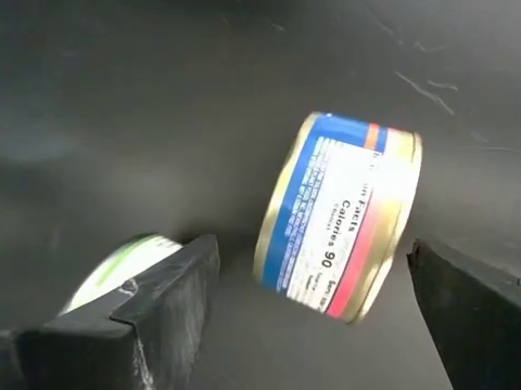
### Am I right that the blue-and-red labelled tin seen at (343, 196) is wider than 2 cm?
Yes

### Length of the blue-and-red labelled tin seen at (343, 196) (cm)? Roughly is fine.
7 cm

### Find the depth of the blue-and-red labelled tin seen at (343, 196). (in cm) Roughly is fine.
12 cm

